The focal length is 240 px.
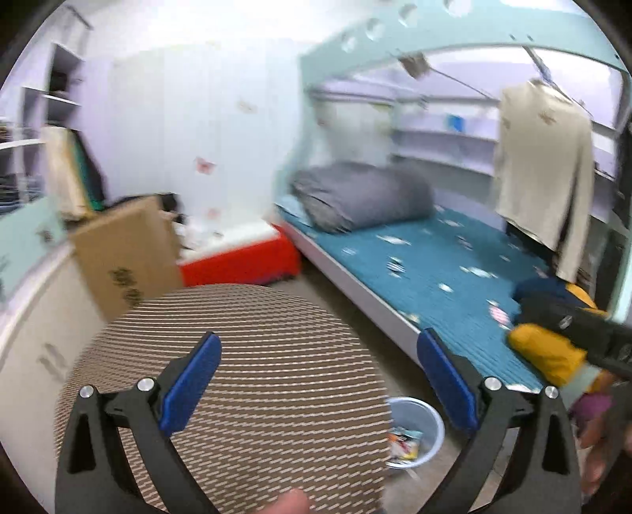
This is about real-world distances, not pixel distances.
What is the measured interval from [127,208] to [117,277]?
31.5cm

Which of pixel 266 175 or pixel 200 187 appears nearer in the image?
pixel 200 187

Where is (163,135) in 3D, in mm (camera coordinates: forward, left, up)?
(1196, 1025, 851)

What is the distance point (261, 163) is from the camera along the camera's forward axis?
161.9 centimetres

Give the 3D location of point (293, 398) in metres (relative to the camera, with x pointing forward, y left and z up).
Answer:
(0.271, 0.031, -0.169)

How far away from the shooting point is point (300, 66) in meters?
1.364

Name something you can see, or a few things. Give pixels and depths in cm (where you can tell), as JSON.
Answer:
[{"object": "cardboard box", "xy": [126, 253], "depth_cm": 81.9}, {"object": "stool", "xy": [237, 375], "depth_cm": 30.1}, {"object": "bin", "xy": [414, 431], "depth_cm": 68.3}, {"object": "red box", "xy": [245, 257], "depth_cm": 149.3}, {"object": "grey folded quilt", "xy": [355, 197], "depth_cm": 134.9}, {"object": "beige garment", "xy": [541, 158]}]

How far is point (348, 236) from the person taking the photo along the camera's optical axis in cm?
135.3

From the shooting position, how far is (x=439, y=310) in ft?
2.521

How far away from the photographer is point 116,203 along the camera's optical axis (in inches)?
42.12

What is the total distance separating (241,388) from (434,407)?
0.938 metres

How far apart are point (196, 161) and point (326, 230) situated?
1017mm

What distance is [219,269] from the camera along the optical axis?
56.67 inches

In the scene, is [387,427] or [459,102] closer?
[387,427]

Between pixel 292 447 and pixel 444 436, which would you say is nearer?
pixel 292 447

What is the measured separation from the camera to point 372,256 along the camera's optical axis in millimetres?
1149

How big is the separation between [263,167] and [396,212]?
3.233ft

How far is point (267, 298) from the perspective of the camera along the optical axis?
456 mm
